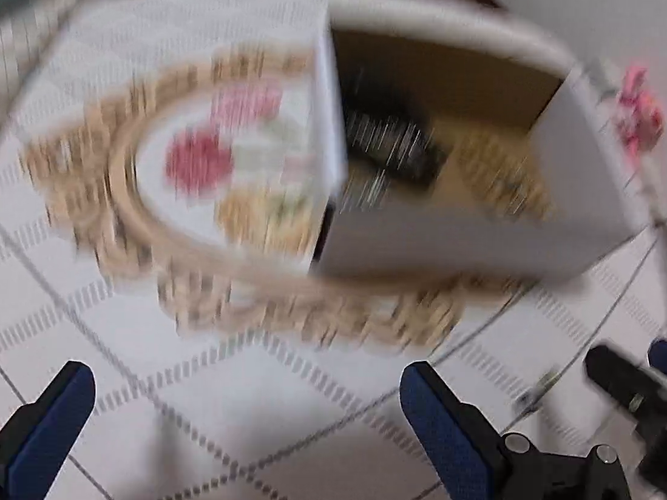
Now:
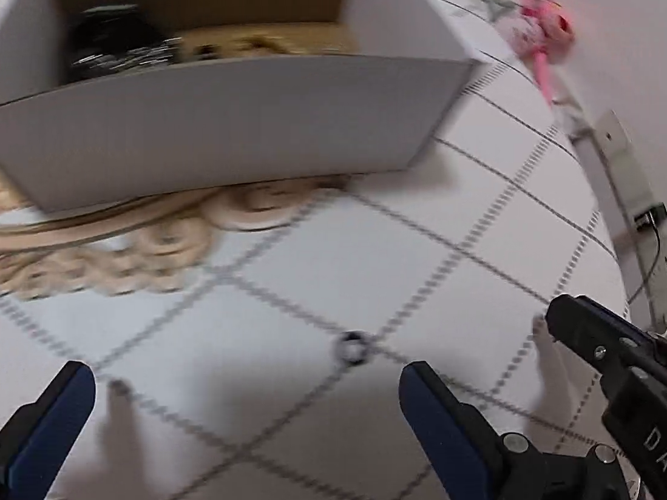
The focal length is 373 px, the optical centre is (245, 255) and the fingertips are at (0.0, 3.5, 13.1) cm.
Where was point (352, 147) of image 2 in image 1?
[556, 261]
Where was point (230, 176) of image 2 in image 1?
[477, 267]
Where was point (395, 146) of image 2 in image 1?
[576, 263]
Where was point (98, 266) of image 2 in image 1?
[377, 323]
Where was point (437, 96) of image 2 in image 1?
[604, 245]
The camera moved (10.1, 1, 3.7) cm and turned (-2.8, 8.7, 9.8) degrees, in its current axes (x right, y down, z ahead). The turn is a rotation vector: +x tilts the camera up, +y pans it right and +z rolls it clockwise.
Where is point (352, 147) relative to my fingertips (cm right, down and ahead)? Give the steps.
Match in image 1: (556, 261)
Lens distortion: too large to triangulate
Depth ≈ 13.9 cm
Right of the camera ≈ 4.3 cm
Down from the camera ≈ -4.3 cm
Offset = (right, down, depth) − fingertips = (4.3, -4.3, 13.9) − (0.0, 3.5, 13.1) = (4.3, -7.8, 0.8) cm
Between the fingers? no
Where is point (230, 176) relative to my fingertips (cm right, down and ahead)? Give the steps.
Match in image 1: (477, 267)
Lens distortion: too large to triangulate
Depth ≈ 14.9 cm
Right of the camera = (x − centre x) × depth / focal length = (230 − 245) × 14.9 / 373 = -0.6 cm
Down from the camera = (y − centre y) × depth / focal length = (176 − 255) × 14.9 / 373 = -3.2 cm
Offset = (right, down, depth) − fingertips = (-0.6, -3.2, 14.9) − (0.0, 3.5, 13.1) = (-0.6, -6.7, 1.8) cm
Between the fingers? no
